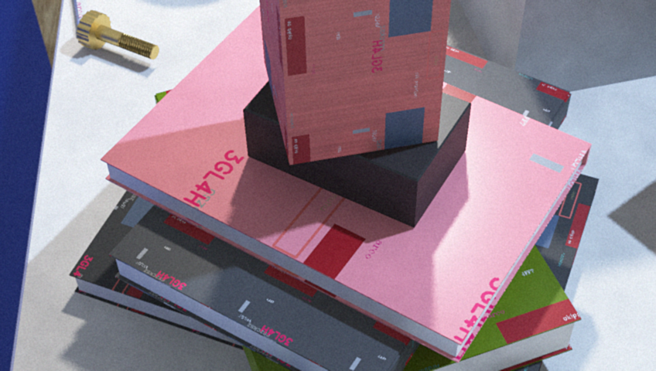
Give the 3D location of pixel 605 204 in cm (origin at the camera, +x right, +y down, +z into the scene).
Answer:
(15.5, 1.1, 59.9)

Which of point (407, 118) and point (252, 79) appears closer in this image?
point (407, 118)

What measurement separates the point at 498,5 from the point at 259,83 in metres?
0.17

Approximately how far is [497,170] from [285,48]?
14.4 cm

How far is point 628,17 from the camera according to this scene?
0.62 m

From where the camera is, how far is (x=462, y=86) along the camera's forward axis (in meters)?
0.57

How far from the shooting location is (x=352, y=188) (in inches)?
19.52

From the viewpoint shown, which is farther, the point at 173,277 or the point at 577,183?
the point at 577,183

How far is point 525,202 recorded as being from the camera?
502 mm

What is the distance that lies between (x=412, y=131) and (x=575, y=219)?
144 millimetres

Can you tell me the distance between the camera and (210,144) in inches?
20.82

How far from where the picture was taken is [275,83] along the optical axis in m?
0.48

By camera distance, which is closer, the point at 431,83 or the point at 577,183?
the point at 431,83

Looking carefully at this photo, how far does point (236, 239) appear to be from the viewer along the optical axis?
19.86 inches

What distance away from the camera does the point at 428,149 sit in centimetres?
47.8

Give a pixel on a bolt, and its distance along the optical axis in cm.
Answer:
(102, 33), 67.6 cm

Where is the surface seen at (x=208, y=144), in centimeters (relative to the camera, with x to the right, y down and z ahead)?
(-5.9, -2.0, 52.9)

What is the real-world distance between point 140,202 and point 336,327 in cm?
16.1
